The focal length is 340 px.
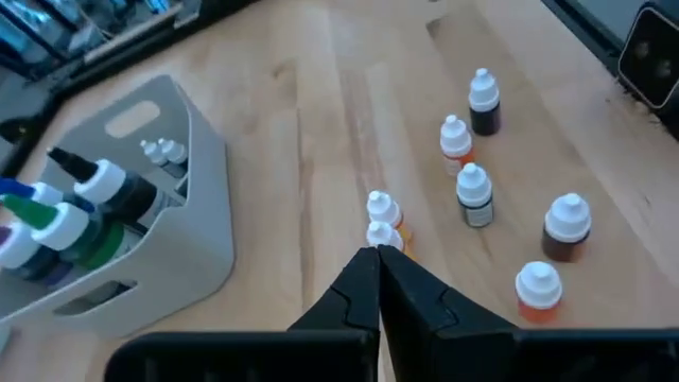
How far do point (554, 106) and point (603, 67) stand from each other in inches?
1.74

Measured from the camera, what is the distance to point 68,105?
24.73 inches

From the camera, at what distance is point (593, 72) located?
0.23m

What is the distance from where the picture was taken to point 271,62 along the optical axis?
1.371ft

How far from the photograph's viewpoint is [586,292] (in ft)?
0.56

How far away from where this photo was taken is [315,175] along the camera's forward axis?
284mm

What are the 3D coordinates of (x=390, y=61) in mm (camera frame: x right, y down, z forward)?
(47, -128, 327)

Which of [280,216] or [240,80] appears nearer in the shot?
[280,216]

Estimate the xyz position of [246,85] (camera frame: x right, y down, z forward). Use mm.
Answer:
(-114, -131, 410)

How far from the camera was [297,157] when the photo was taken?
30.5cm

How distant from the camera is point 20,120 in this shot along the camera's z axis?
59.4cm

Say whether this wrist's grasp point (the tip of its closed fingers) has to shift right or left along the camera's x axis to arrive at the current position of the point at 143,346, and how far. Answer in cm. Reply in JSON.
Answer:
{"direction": "left", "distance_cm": 3.1}

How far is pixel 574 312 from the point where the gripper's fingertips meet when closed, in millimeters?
124

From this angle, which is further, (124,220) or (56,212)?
(124,220)

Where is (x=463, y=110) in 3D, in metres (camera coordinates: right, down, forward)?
(0.092, -0.064, 0.261)

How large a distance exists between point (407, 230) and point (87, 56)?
0.79 metres

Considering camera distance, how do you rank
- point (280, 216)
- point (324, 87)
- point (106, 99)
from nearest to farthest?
point (280, 216) < point (324, 87) < point (106, 99)

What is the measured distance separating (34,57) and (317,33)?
4.77 m

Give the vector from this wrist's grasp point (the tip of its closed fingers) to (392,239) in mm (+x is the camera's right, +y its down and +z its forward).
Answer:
(16, 4, 72)

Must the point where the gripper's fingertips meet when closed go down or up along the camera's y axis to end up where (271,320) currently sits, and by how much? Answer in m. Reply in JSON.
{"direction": "down", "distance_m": 0.065}

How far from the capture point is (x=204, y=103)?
0.43 m

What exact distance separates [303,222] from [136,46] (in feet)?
1.80

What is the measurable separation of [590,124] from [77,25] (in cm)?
550.6

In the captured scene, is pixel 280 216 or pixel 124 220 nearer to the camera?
pixel 124 220

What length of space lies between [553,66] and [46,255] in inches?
14.87

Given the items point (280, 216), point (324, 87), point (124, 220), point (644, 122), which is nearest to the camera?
point (644, 122)

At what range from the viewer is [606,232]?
180 mm
